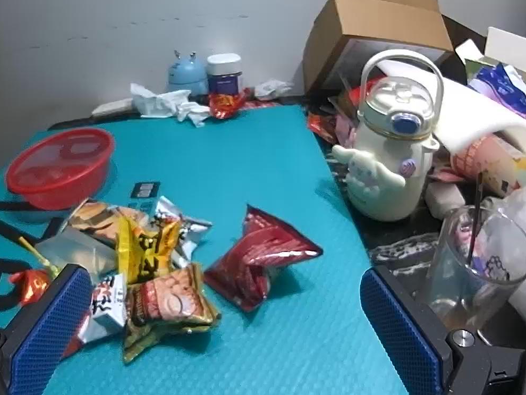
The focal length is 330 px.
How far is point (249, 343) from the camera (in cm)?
25.4
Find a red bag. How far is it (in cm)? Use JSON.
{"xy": [260, 259], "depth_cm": 26.5}
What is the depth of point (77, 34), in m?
0.638
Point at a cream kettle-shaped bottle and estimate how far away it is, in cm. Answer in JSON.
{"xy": [393, 148], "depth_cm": 30.6}
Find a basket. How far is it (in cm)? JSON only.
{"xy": [60, 168], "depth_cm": 51.8}
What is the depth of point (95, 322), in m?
0.244
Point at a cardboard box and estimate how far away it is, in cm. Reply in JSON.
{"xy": [381, 33], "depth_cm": 45.8}
